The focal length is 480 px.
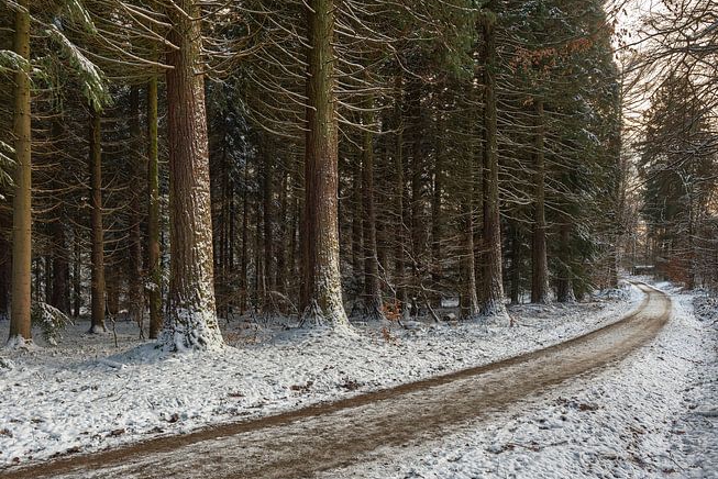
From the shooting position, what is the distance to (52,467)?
452 cm

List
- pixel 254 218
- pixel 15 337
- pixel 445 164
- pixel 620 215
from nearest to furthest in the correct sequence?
pixel 15 337
pixel 445 164
pixel 254 218
pixel 620 215

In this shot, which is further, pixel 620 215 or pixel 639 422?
pixel 620 215

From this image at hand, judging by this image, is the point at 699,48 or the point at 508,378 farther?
the point at 508,378

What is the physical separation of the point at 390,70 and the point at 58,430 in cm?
1498

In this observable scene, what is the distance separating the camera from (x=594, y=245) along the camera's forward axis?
27.8 meters

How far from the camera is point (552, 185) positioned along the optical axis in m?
26.8

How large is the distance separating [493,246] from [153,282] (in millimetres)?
11645

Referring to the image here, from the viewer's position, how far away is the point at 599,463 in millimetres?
5069

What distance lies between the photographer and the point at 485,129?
59.0 feet

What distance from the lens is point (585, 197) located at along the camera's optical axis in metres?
26.2

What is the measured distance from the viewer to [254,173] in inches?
1055

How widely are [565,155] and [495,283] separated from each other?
10.9 m

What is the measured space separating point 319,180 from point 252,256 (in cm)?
1757

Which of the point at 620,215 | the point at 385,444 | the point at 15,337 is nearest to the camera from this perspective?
the point at 385,444

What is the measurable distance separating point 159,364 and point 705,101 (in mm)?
9279

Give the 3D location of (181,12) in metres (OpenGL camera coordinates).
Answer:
(-3.21, 4.11, -8.42)

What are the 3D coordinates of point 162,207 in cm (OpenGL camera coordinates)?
(-920, 152, -2197)

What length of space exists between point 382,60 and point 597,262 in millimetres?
24264

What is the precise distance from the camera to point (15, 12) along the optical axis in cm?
1062

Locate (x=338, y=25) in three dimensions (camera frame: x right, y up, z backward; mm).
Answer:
(-548, 5513, -12283)

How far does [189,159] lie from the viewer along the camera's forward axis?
30.7 feet

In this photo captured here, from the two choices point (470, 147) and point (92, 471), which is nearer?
point (92, 471)
